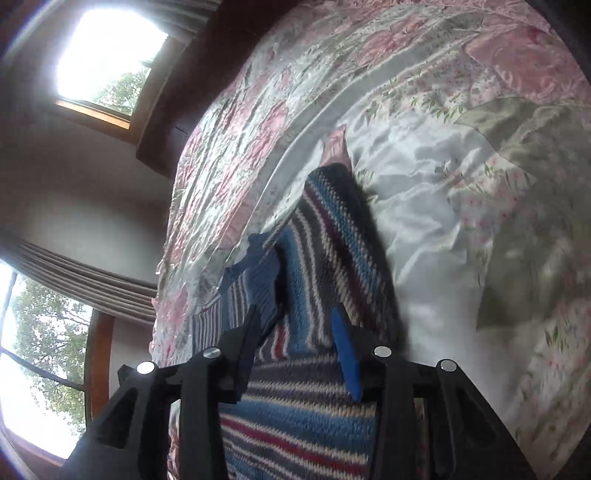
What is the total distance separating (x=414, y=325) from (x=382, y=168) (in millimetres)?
133

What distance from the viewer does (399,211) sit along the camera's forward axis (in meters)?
0.159

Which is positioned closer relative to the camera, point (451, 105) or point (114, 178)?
point (451, 105)

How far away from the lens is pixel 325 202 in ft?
0.664

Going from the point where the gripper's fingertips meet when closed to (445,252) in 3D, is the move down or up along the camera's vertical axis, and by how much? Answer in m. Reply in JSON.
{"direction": "up", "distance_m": 0.036}

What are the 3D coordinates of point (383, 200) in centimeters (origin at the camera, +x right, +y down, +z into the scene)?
(7.2, -4.2, 17.4)

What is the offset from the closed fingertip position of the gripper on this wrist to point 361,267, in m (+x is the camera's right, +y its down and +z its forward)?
(0.046, -0.025, 0.030)

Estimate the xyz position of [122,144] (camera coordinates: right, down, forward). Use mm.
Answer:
(-1534, -939, 1390)

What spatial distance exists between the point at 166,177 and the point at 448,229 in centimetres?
207.8

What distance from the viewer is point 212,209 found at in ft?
2.324

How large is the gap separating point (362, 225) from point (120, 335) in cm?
175.3

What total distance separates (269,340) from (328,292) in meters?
0.113

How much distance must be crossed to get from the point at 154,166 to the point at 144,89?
0.695m

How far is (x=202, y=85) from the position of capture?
113.8cm

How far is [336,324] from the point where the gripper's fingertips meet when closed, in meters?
0.030

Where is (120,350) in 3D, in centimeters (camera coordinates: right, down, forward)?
(-122.5, 69.6, 111.2)

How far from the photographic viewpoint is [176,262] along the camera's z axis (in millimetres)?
918

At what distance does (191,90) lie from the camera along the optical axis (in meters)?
1.156

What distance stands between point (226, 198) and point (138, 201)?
187.5cm

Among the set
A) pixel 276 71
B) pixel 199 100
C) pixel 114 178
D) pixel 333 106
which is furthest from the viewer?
pixel 114 178

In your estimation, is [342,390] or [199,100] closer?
[342,390]

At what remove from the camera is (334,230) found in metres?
0.188

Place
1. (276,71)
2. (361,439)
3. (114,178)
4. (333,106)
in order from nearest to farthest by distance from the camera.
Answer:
1. (361,439)
2. (333,106)
3. (276,71)
4. (114,178)

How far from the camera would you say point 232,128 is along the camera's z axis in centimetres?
81.8

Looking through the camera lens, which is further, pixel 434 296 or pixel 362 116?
pixel 362 116

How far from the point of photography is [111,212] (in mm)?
1556

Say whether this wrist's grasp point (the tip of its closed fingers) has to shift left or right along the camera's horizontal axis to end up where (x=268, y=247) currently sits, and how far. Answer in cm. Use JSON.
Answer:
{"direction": "left", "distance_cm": 4.0}
